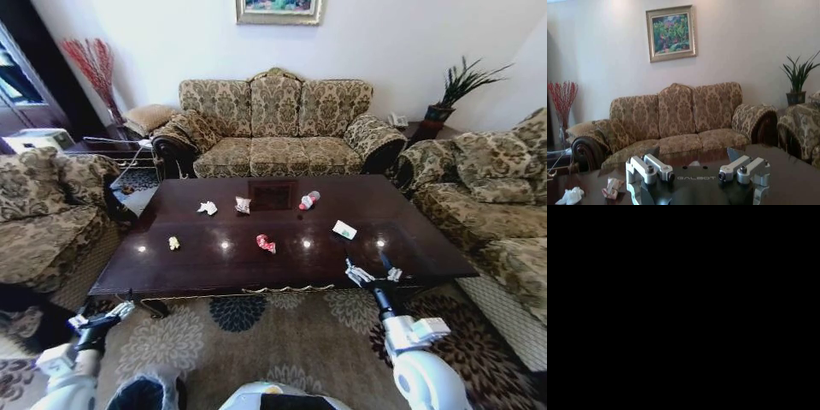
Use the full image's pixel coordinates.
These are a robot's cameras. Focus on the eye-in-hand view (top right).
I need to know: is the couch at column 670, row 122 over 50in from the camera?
Yes.
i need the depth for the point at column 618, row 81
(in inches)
92.3in.
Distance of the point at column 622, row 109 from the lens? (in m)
2.039m.
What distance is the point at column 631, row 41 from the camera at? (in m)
2.325m.
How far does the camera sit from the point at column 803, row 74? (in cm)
209.1cm.
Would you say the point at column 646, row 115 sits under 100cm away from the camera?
No.
